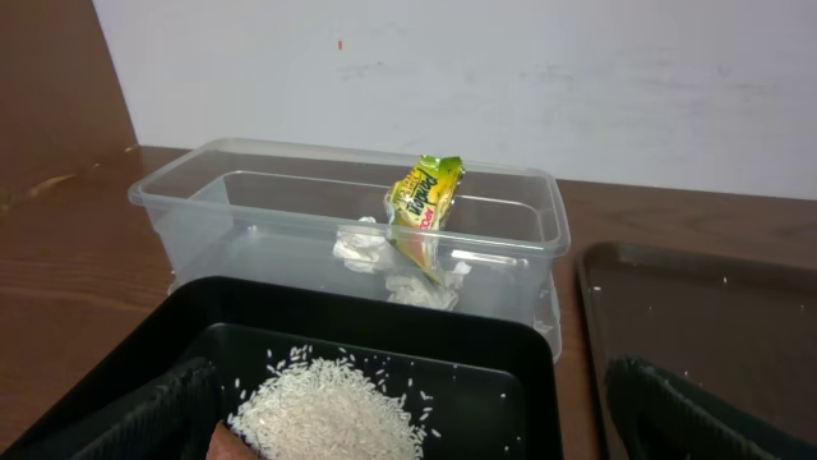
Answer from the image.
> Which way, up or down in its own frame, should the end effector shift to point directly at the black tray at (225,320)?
down
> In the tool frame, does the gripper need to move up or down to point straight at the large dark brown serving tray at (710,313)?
down
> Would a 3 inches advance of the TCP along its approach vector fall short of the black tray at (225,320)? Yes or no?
yes
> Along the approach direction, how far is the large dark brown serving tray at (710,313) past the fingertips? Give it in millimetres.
222 millimetres
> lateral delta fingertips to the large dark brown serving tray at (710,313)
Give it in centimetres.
26.3 centimetres right
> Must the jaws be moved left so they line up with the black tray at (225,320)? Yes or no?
yes
